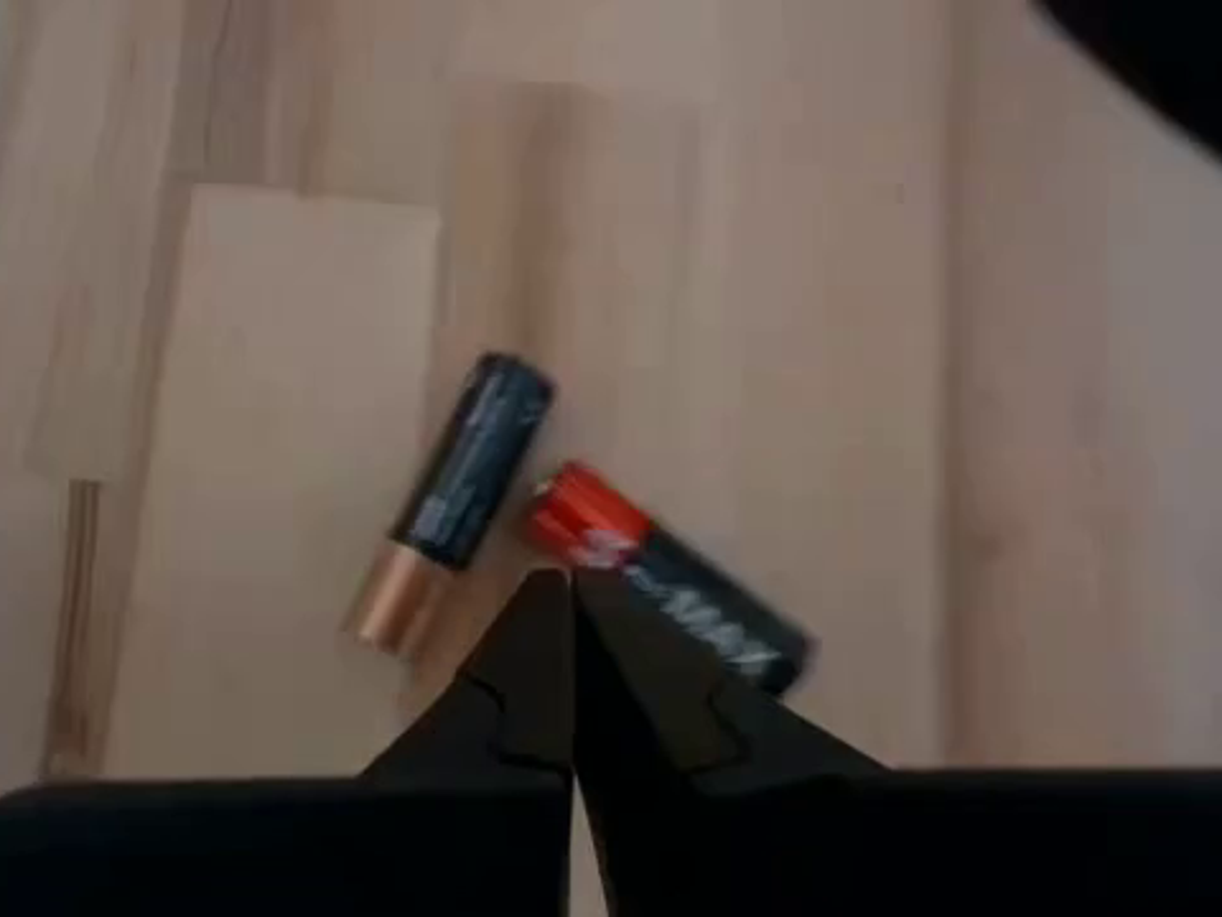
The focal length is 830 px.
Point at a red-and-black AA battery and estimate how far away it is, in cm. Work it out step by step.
Pixel: (589, 526)
Edge pixels: (538, 490), (803, 666)
Apparent span = sqrt((803 - 538)**2 + (666 - 490)**2) = 318 px
True span ~ 4.8 cm
Distance = focal length * true span / apparent span = 830 * 4.8 / 318 = 12.5 cm
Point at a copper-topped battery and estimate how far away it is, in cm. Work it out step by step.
Pixel: (459, 492)
Edge pixels: (379, 649), (523, 361)
Apparent span = sqrt((523 - 379)**2 + (649 - 361)**2) = 322 px
True span ~ 4.9 cm
Distance = focal length * true span / apparent span = 830 * 4.9 / 322 = 12.6 cm
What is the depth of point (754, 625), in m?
0.125
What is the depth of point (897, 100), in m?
0.152
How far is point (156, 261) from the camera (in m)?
0.133
